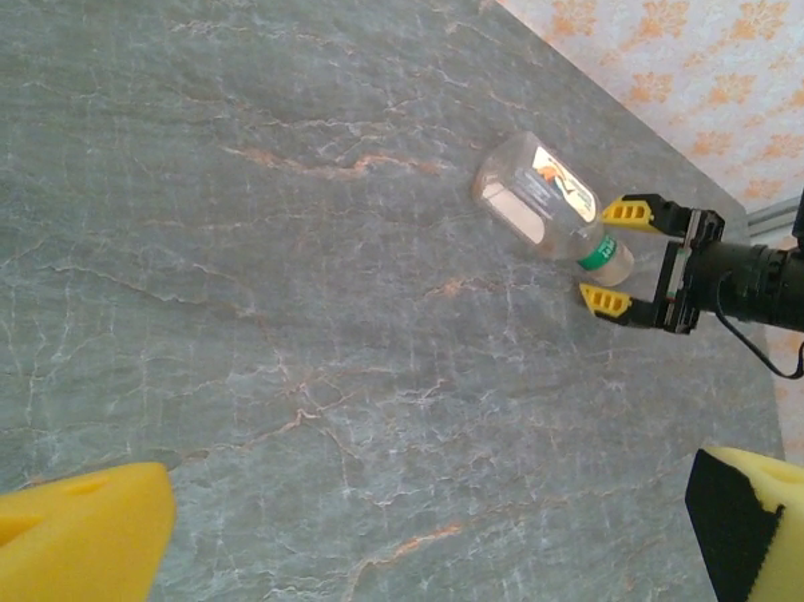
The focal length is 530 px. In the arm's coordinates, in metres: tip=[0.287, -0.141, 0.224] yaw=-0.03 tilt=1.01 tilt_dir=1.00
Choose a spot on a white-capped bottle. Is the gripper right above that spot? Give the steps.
White-capped bottle: at (527, 187)
Spot straight below the gripper: (155, 479)
Gap right in the picture: about 0.217 m
Gap up in the picture: about 0.207 m
Picture right, in the arm's axes = (cos(yaw), sin(yaw)) = (cos(-0.03), sin(-0.03)) = (1.000, -0.030)
Picture up, in the arm's axes = (-sin(yaw), cos(yaw)) = (0.030, 1.000)
Move = gap right * picture right + gap up * picture up = 0.217 * (1.000, -0.030) + 0.207 * (0.030, 1.000) = (0.223, 0.200) m
New position = tip + move = (0.287, -0.141) + (0.223, 0.200) = (0.510, 0.059) m
Length of the move = sqrt(0.223^2 + 0.200^2) = 0.300 m
Lined up (within 0.02 m)? 0.300 >= 0.02, so no
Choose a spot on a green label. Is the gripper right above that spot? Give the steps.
Green label: at (598, 257)
Spot straight below the gripper: (155, 479)
Gap right in the picture: about 0.326 m
Gap up in the picture: about 0.183 m
Picture right, in the arm's axes = (cos(yaw), sin(yaw)) = (cos(-0.03), sin(-0.03)) = (1.000, -0.030)
Picture up, in the arm's axes = (-sin(yaw), cos(yaw)) = (0.030, 1.000)
Move = gap right * picture right + gap up * picture up = 0.326 * (1.000, -0.030) + 0.183 * (0.030, 1.000) = (0.331, 0.173) m
New position = tip + move = (0.287, -0.141) + (0.331, 0.173) = (0.618, 0.032) m
Length of the move = sqrt(0.331^2 + 0.173^2) = 0.373 m
Lined up (within 0.02 m)? 0.373 >= 0.02, so no
